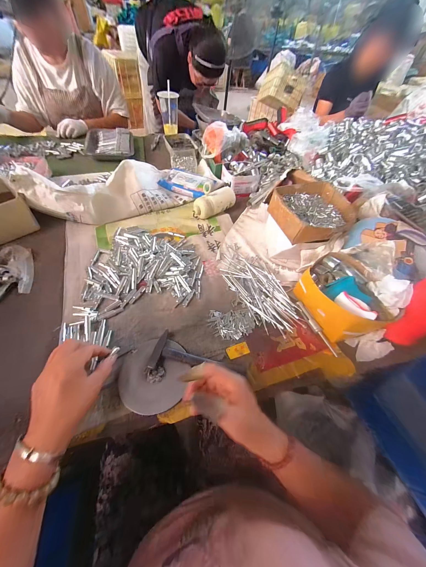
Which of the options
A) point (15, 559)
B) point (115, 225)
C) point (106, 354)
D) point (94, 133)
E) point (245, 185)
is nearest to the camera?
point (15, 559)

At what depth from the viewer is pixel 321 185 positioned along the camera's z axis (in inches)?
22.28

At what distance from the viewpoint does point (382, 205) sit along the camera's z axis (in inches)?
20.80

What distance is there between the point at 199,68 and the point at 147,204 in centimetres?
101.6

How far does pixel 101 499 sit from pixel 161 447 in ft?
0.43

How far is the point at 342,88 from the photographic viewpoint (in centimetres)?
126.8

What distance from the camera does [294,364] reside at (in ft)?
1.32

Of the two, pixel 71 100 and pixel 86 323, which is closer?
pixel 86 323

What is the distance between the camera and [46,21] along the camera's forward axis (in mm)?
852

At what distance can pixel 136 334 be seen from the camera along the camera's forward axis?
0.42 m

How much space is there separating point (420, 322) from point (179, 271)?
53.1 centimetres

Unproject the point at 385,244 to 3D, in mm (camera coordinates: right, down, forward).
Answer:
(366, -82, 433)

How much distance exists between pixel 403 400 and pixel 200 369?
1009mm

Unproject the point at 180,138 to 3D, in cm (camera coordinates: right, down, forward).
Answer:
(-15.6, -68.9, 97.1)

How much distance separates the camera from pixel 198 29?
3.529 ft

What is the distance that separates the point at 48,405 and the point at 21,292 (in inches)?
12.52

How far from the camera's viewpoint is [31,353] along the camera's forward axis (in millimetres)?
386

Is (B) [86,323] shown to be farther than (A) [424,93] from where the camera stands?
No

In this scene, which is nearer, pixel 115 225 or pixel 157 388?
pixel 157 388

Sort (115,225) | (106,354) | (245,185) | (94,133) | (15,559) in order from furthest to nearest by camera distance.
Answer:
(94,133)
(245,185)
(115,225)
(106,354)
(15,559)

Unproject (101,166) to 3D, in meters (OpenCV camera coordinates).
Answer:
(-0.457, -0.481, 0.840)

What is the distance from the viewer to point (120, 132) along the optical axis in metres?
0.94

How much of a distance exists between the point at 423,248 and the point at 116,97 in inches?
56.87
